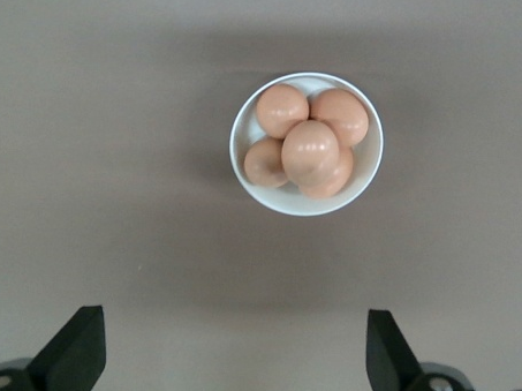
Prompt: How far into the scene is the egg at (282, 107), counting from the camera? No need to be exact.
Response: I'd estimate 0.33 metres.

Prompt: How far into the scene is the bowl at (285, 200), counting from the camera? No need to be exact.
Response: I'd estimate 0.37 metres.

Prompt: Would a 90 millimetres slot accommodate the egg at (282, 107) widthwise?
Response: yep

